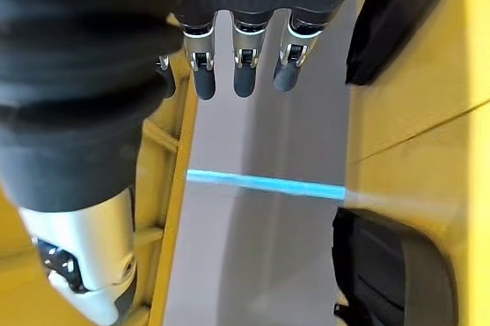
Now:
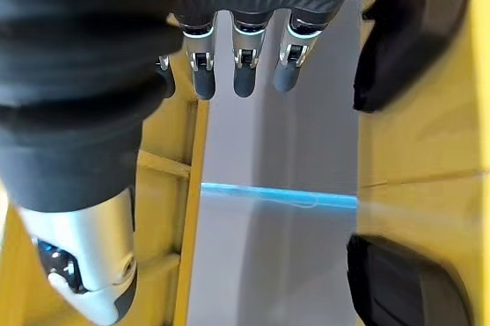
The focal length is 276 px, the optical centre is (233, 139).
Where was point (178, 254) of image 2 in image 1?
[161, 228]
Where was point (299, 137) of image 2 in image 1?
[288, 127]
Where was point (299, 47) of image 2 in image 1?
on the gripper
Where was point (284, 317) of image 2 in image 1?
[267, 308]
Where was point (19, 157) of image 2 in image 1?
on the gripper
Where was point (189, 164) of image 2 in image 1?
[175, 136]
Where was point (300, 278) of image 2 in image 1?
[284, 268]
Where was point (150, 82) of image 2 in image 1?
on the gripper
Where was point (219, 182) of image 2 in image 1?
[206, 169]
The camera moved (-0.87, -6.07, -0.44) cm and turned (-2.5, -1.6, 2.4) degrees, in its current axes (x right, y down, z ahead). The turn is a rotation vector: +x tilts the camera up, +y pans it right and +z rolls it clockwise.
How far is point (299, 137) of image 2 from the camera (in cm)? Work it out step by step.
Match in image 1: (288, 127)
Lens distortion: small
With the camera's turn undone = (288, 127) rotated by (2.5, 1.6, -2.4) degrees = (295, 112)
Shift in y = 112 − 137 = -25 px
Pixels from centre = 112 − 139 = -27 px
Depth = (focal length × move down − pixels from centre × move ahead) ÷ shift = (276 × (-6.07) − (-27) × (-0.44)) ÷ (-25) = (-1675.32 − 11.88) ÷ (-25) = -1687.2 ÷ (-25) = 67.5 cm
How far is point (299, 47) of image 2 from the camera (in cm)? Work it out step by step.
Match in image 1: it moves with the camera, so can't triangulate
Estimated depth ≈ 14.1 cm
